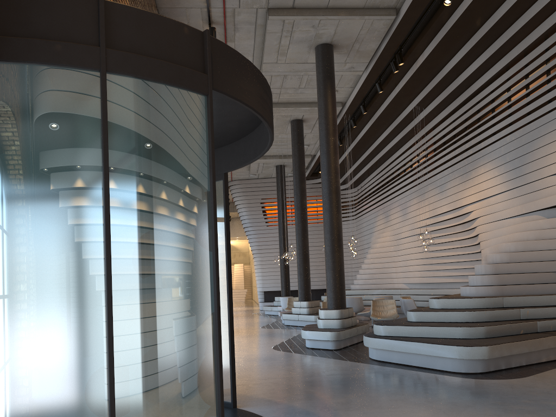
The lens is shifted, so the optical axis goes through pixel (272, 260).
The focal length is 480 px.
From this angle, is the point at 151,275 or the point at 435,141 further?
the point at 435,141

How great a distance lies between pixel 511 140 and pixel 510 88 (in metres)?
1.09

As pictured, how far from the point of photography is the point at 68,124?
2361mm

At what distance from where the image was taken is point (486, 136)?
32.9 ft

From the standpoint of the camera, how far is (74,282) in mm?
2327

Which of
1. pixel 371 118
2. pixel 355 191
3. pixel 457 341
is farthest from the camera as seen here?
pixel 355 191

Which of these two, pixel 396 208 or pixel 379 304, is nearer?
pixel 379 304

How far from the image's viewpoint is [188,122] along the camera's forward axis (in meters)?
2.70

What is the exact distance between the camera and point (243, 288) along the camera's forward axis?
37338 millimetres

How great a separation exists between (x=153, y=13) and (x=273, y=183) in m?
19.7

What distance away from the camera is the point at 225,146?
4.99 meters

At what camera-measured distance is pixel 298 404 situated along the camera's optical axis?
497cm

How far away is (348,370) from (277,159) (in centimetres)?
1287

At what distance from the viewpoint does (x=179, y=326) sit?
258cm

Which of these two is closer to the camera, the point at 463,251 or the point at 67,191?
the point at 67,191

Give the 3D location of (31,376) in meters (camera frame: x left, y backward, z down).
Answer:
(1.13, -2.25, 0.54)

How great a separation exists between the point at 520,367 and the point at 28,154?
647 cm

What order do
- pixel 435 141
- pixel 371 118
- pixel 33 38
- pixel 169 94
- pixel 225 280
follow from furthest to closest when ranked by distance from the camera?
pixel 371 118, pixel 435 141, pixel 225 280, pixel 169 94, pixel 33 38

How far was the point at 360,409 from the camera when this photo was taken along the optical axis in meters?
4.68

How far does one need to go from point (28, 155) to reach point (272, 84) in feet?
33.8

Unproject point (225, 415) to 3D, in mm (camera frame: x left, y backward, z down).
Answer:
(456, -4663, 1508)

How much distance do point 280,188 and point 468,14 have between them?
11.4 meters

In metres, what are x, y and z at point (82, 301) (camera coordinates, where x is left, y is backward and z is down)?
(0.93, -2.34, 0.20)
